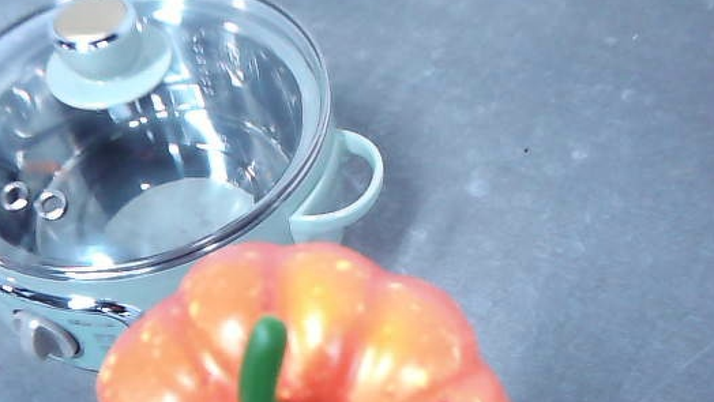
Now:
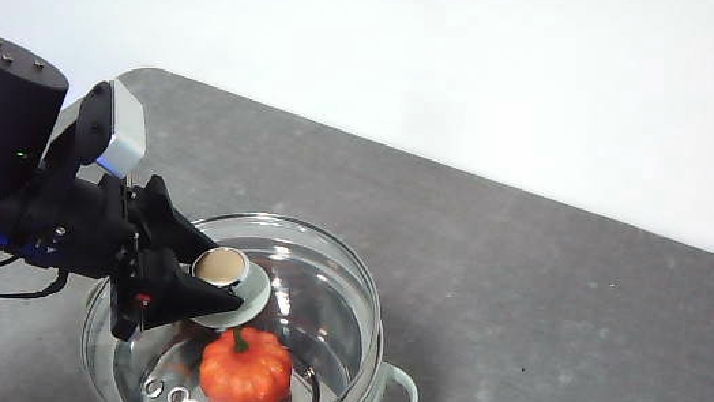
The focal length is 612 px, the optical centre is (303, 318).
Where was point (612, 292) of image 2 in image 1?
[635, 45]
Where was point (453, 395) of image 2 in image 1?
[438, 191]
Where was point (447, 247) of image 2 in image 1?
[423, 15]
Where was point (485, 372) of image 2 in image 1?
[478, 159]
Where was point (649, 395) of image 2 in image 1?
[687, 163]
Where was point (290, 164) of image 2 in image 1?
out of view
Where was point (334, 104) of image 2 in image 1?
out of view
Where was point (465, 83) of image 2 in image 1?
out of view
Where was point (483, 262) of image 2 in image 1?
[469, 28]
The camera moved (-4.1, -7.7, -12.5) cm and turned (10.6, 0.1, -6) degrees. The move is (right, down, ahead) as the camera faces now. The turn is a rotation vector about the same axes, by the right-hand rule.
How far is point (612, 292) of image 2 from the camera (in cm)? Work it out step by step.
In image 1: (635, 45)
Lens distortion: small
Without the rotation = (635, 45) rotated by (-10.6, -0.1, 6) degrees = (634, 205)
Parallax in y = 205 - 292 = -87 px
Pixels from centre = 205 - 318 = -113 px
Depth = (focal length × move down - pixels from centre × move ahead) / parallax = (612 × (-7.7) - (-113) × (-12.5)) / (-87) = (-4712.4 - 1412.5) / (-87) = -6124.9 / (-87) = 70.4 cm
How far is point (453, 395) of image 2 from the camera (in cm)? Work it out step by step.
In image 1: (438, 191)
Lens distortion: small
Without the rotation = (438, 191) rotated by (-10.6, -0.1, 6) degrees = (441, 320)
Parallax in y = 320 - 395 = -75 px
Pixels from centre = 320 - 318 = 2 px
Depth = (focal length × move down - pixels from centre × move ahead) / parallax = (612 × (-7.7) - 2 × (-12.5)) / (-75) = (-4712.4 - (-25)) / (-75) = -4687.4 / (-75) = 62.5 cm
